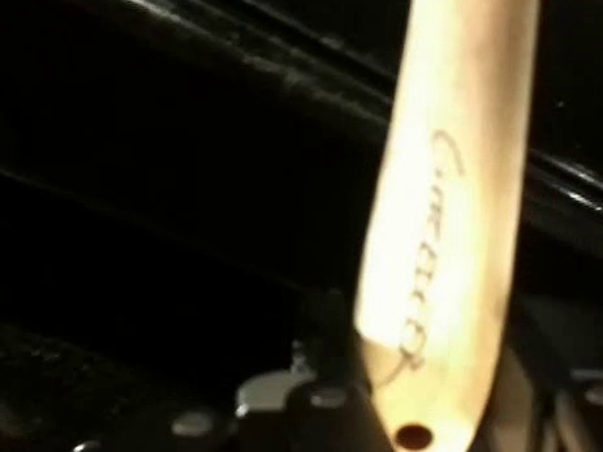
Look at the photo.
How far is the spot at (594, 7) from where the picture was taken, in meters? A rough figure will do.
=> The camera is 0.36 meters from the spot at (594, 7).
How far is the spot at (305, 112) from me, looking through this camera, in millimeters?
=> About 387 millimeters.
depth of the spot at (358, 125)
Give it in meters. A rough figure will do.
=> Maybe 0.40 meters.
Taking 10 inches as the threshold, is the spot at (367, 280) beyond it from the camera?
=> No
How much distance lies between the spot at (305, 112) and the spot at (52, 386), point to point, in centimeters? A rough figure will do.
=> Estimated: 16 centimeters.
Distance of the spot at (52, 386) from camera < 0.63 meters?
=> Yes
